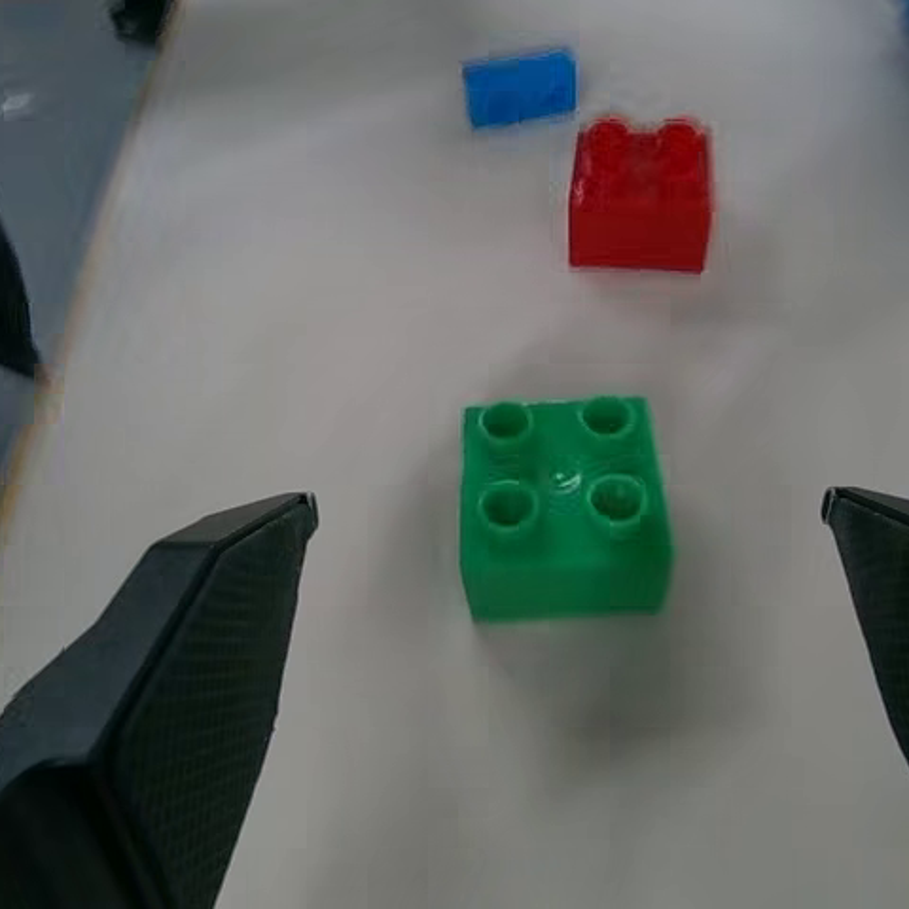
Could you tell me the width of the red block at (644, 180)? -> 0.031 m
